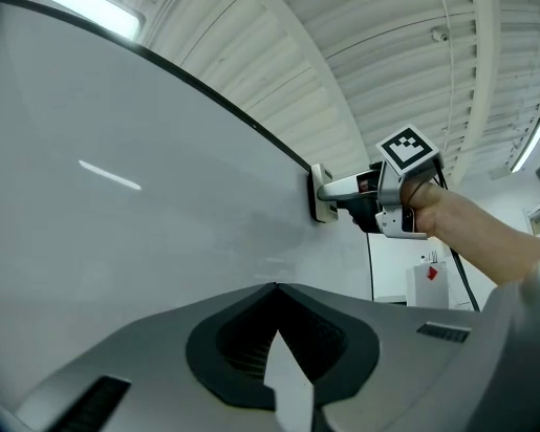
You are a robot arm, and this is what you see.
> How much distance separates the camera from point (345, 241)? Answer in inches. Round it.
approx. 16 inches
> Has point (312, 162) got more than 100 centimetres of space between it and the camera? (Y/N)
Y
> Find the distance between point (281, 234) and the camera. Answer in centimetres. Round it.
approx. 27 centimetres
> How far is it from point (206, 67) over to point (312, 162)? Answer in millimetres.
approx. 1728 millimetres
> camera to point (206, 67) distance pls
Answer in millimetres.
approx. 993 millimetres
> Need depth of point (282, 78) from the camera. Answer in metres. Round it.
approx. 1.07 metres
